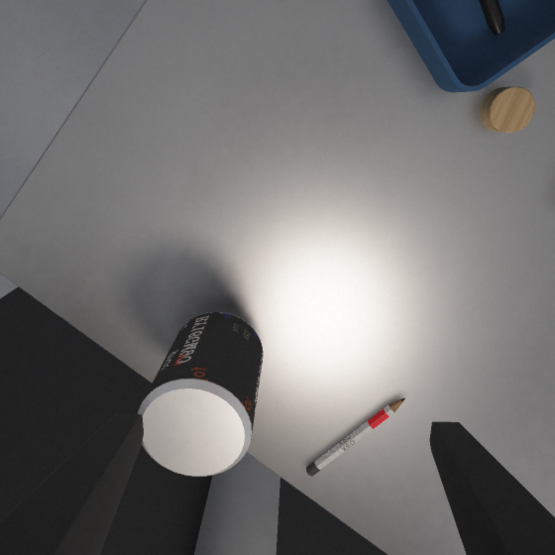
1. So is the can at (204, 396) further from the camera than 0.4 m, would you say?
No.
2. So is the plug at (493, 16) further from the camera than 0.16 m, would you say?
Yes.
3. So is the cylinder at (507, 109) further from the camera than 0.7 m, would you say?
No.
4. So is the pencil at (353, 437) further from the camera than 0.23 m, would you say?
Yes.
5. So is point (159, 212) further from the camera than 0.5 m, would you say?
No.
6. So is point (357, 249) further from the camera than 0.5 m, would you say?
No.
